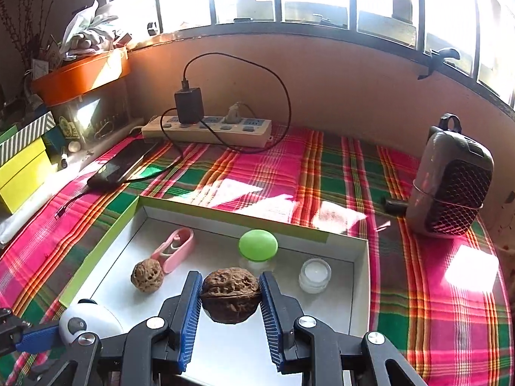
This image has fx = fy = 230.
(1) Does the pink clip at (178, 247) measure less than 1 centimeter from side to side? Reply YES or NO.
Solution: NO.
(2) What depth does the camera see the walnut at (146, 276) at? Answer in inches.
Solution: 7.3 inches.
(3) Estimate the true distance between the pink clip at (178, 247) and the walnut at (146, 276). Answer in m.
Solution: 0.050 meters.
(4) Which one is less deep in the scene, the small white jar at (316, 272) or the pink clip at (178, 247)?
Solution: The small white jar.
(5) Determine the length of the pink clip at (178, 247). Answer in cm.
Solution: 4.5 centimeters.
